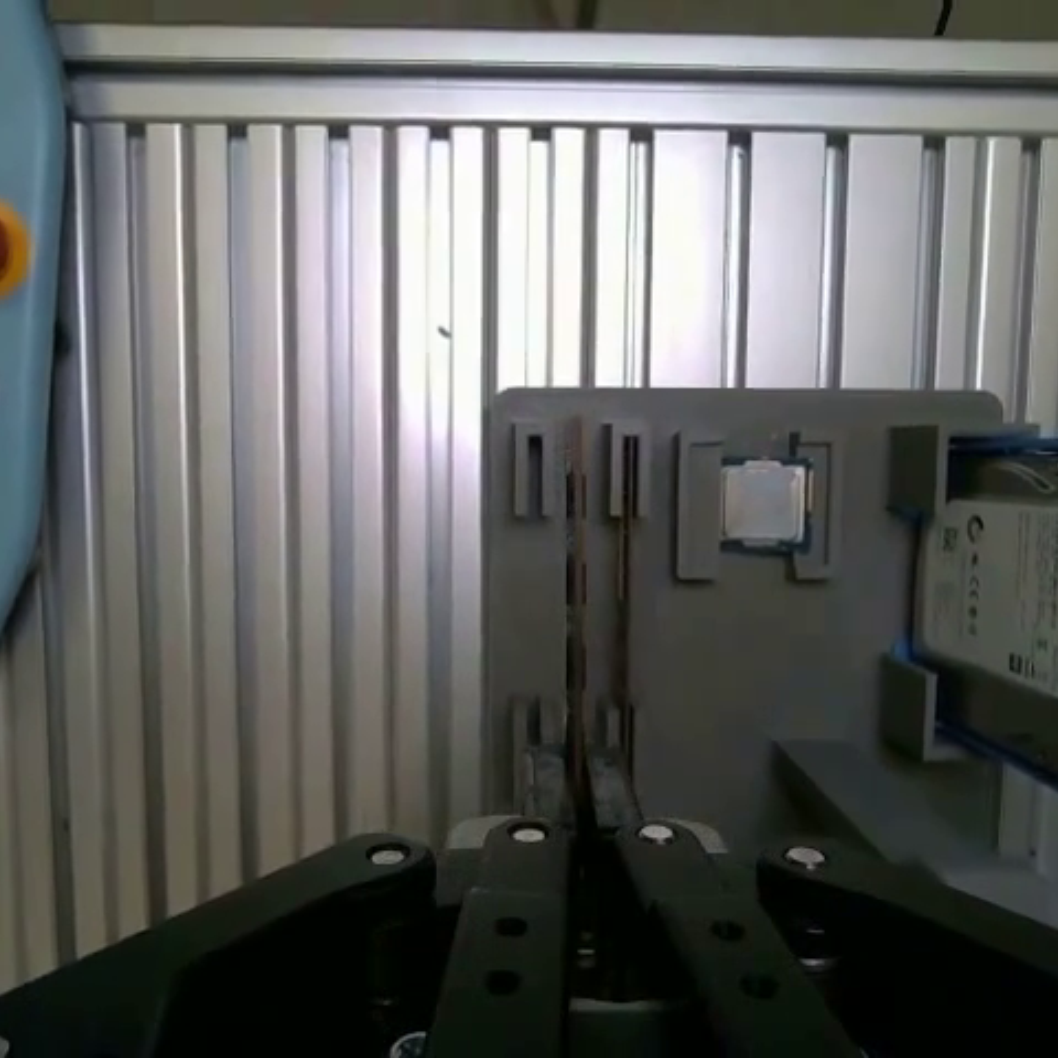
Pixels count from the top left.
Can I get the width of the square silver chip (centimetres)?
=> Approximately 3.2 centimetres.
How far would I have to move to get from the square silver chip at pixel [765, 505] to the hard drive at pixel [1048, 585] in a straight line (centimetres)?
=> About 10.2 centimetres, straight-line.
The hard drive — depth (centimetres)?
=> 26.7 centimetres from the camera.
